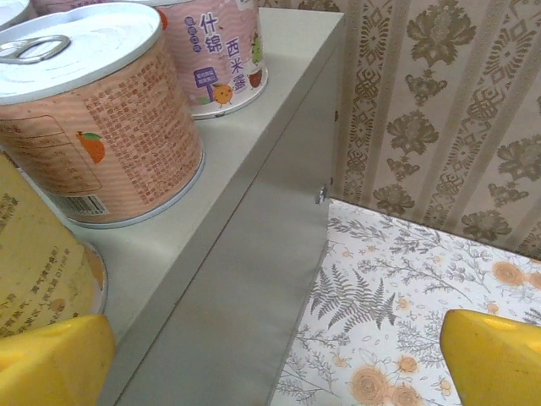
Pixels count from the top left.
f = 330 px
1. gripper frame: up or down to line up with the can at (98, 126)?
Up.
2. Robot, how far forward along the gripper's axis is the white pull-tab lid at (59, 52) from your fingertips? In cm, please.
6.0 centimetres.
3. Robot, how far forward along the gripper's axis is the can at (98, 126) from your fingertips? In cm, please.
3.9 centimetres.
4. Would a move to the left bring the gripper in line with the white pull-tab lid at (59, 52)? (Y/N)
Y.
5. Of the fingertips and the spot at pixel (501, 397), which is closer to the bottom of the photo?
The spot at pixel (501, 397).
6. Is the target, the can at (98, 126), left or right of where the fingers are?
Left.
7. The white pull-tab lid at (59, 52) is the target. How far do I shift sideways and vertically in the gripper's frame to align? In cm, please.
Left: 7.7 centimetres; up: 7.1 centimetres.
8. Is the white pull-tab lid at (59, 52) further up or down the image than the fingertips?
Up.
